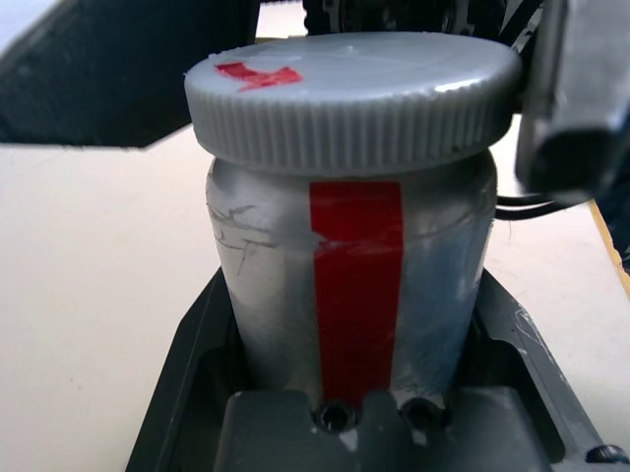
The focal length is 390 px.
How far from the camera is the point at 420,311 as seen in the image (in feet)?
0.232

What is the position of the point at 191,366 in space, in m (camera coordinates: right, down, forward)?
(-0.024, 0.025, 0.077)

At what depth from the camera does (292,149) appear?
2.17 inches

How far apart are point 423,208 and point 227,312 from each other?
0.052 m

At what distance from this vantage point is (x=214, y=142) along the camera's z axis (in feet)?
0.206

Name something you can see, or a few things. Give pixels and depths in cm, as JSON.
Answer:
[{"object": "small silver cylindrical bottle", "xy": [265, 314], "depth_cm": 7.6}]

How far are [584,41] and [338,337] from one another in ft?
0.195

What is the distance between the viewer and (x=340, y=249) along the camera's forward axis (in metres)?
0.063

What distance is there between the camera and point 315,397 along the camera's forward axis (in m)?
0.083

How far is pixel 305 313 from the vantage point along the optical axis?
2.81 inches

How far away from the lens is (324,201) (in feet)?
0.199

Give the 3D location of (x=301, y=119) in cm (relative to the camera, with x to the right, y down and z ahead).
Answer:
(-0.2, -1.6, 5.2)

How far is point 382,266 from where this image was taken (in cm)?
6.4

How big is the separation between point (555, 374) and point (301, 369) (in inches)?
1.87

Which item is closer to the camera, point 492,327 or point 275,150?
point 275,150

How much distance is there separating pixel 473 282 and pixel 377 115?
0.140 feet

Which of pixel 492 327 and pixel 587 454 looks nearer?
pixel 587 454
